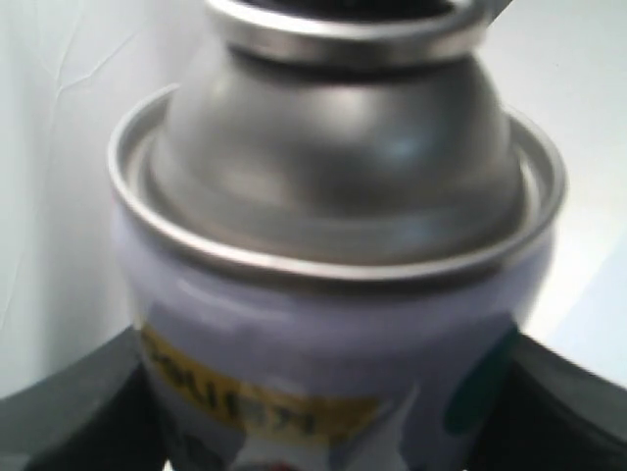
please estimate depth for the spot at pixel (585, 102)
41.5 cm from the camera.

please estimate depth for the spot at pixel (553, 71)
46.4 cm from the camera.

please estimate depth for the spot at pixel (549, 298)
32.4 cm from the camera.

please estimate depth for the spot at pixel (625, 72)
40.9 cm from the camera.

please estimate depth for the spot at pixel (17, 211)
60.3 cm from the camera.

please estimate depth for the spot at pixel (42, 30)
56.2 cm from the camera.

